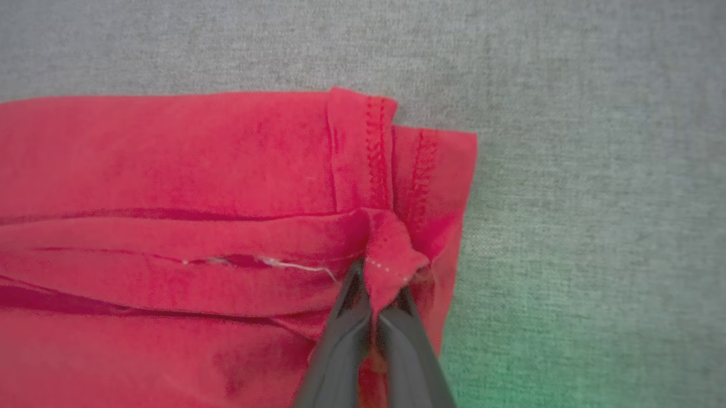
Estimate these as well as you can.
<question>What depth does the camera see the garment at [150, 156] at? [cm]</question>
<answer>Approximately 11.1 cm.</answer>
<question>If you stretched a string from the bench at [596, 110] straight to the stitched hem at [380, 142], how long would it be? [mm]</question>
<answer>I get 72 mm.</answer>
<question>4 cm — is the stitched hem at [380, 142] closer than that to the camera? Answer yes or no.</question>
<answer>no</answer>
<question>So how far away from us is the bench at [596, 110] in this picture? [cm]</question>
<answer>Roughly 10.1 cm.</answer>
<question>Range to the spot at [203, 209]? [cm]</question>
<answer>I'd say 10.7 cm.</answer>
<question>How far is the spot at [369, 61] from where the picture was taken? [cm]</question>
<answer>Somewhere near 11.6 cm.</answer>
